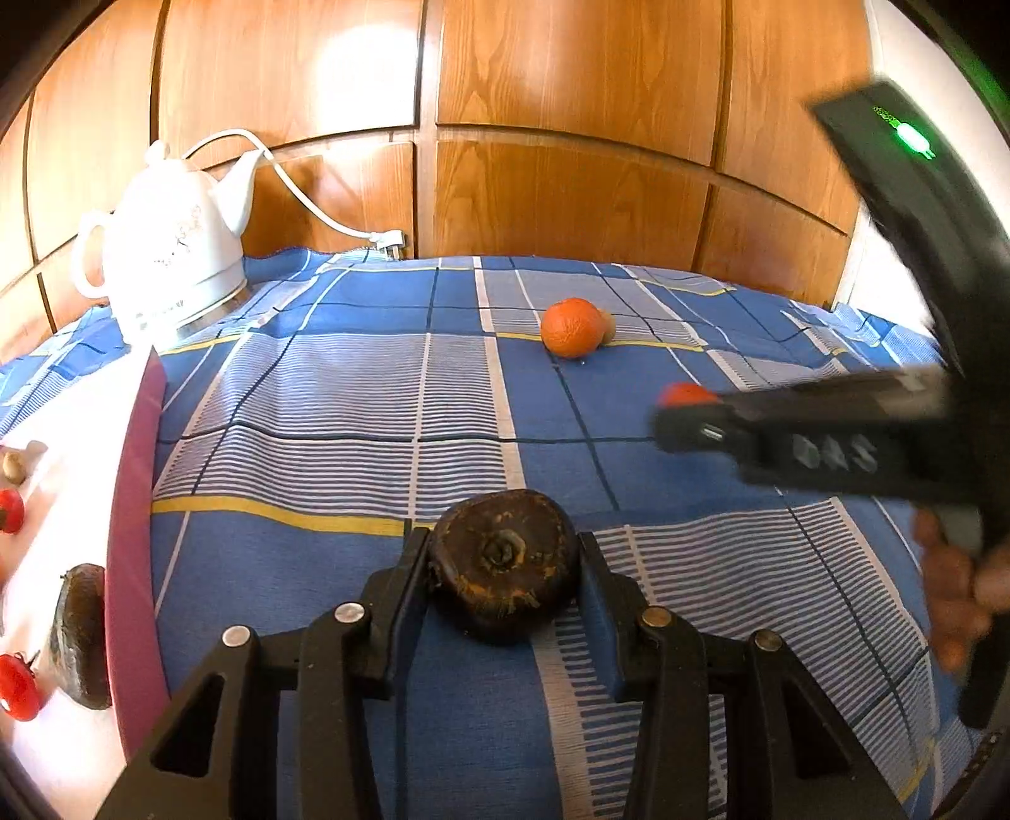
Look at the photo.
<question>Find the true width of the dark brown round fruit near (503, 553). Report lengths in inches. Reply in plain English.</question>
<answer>The true width of the dark brown round fruit near (503, 553) is 1.5 inches.</answer>
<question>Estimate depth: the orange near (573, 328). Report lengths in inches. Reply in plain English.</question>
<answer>The range from the camera to the orange near (573, 328) is 8.7 inches.</answer>
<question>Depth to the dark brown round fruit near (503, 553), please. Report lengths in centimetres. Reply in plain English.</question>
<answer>The range from the camera to the dark brown round fruit near (503, 553) is 10.0 centimetres.</answer>
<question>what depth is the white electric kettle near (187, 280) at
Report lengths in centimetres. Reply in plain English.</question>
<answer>The white electric kettle near (187, 280) sits 22.5 centimetres from the camera.</answer>
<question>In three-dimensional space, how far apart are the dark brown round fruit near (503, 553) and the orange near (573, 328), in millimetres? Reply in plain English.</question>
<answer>Measured point to point, the dark brown round fruit near (503, 553) and the orange near (573, 328) are 159 millimetres apart.</answer>
